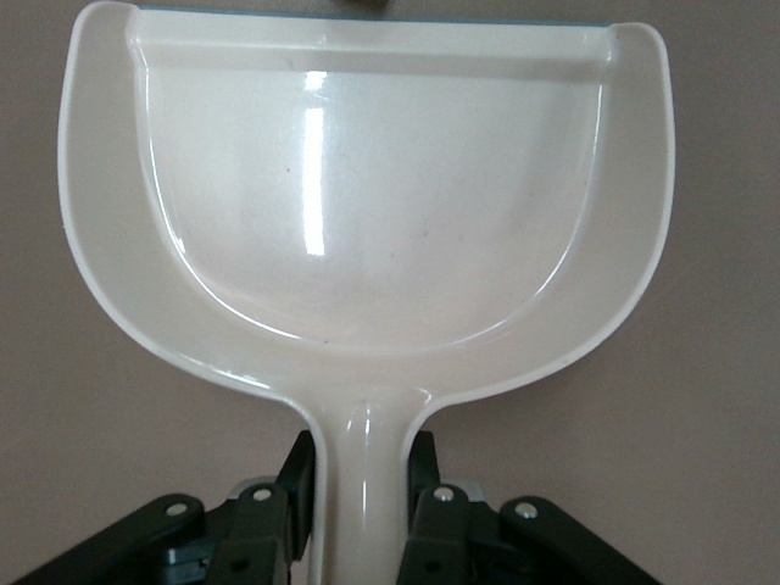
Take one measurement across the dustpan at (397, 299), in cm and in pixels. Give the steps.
True size ≈ 17.8 cm
Edge pixels: (89, 287), (630, 309)
Size in the image = √((630 − 89)² + (309 − 287)²) = 541 px
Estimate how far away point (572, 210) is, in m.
0.208
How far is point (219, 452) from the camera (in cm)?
22.7
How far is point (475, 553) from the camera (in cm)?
10.6
